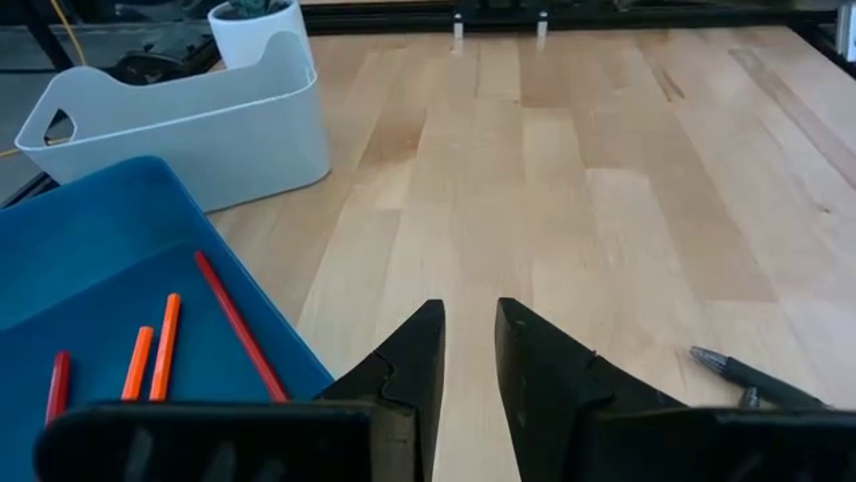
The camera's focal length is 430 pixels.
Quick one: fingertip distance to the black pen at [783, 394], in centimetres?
19 centimetres.
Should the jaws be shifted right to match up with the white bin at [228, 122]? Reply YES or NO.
NO.
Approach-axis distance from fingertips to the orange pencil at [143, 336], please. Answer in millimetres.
116 millimetres.
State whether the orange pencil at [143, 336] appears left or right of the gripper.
Left.
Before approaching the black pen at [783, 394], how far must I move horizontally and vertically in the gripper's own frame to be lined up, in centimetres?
Right by 16 centimetres and down by 8 centimetres.
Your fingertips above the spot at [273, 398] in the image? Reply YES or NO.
YES.
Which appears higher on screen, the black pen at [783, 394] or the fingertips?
The fingertips.
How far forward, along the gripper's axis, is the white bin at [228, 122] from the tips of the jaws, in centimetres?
20 centimetres.
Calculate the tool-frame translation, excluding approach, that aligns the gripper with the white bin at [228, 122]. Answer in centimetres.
Left by 15 centimetres and up by 3 centimetres.
